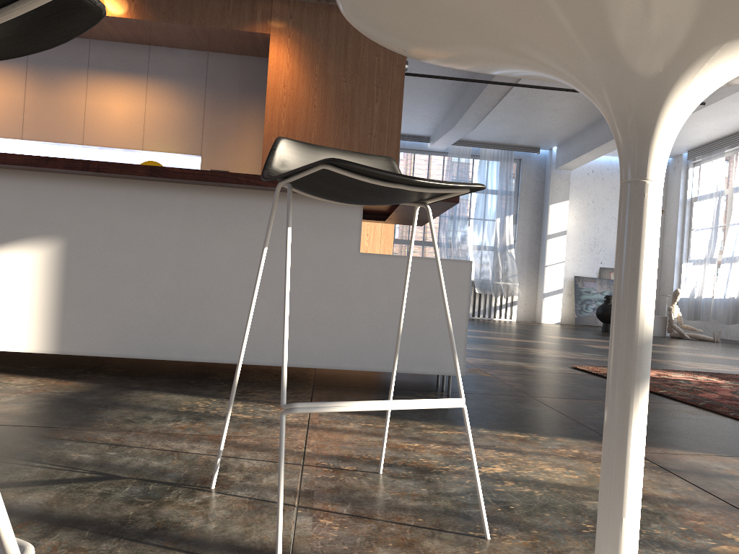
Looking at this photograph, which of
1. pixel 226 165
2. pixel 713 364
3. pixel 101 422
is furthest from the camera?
pixel 713 364

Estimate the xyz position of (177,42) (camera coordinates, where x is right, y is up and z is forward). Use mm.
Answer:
(-1829, 2071, 5317)

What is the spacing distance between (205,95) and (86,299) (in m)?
3.16

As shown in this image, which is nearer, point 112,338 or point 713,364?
point 112,338

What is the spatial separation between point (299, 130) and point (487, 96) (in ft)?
17.2

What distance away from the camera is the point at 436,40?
0.94 m

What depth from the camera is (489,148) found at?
14.4 m

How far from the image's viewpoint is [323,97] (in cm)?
504

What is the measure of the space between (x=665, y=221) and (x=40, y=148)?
13.1m

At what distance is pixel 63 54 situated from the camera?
211 inches

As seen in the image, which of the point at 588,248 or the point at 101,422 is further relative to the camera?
the point at 588,248

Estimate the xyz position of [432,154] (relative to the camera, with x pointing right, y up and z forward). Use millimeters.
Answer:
(814, 3098, 14526)

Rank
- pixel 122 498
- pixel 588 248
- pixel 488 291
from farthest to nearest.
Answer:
pixel 588 248, pixel 488 291, pixel 122 498

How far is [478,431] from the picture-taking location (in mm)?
2336

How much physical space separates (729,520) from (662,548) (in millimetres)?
323

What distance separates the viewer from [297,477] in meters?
1.63

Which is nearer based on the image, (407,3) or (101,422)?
(407,3)

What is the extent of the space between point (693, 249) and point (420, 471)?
1329 centimetres

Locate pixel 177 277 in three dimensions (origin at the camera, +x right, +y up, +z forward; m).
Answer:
(-0.99, 0.06, 2.90)

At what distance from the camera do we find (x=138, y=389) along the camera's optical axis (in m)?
2.71

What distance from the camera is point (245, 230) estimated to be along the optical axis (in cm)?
293

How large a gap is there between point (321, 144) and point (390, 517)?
13.3 feet

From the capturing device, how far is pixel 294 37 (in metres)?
5.02
